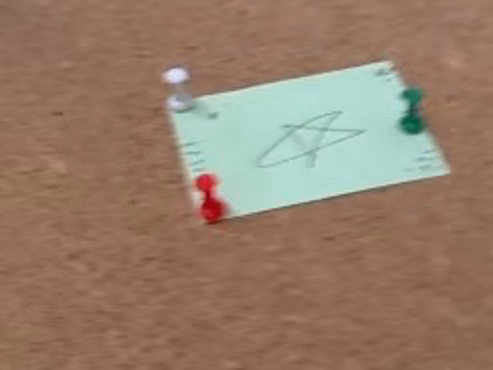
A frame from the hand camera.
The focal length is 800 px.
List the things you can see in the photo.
A piece of paper and three push pins

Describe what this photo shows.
A pale green piece of paper with a hand-drawn star on it lies on a brown, speckled surface. Three push pins, one white or clear, one red and one green, are at its edges and corners. The picture is slightly blurry.

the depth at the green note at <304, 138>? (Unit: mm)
248 mm

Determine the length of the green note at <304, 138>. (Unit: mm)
76 mm

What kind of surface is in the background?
A brown, cork-like surface

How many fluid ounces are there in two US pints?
Two US pints equal 32 US fluid ounces.

